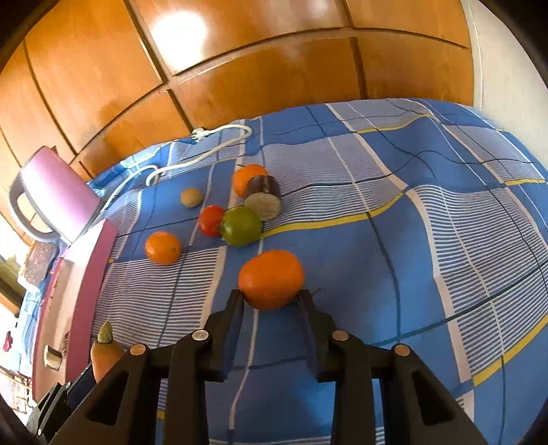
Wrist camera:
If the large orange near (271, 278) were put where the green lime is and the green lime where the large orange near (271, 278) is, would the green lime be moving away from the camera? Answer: no
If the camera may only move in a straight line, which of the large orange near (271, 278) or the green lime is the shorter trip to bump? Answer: the large orange
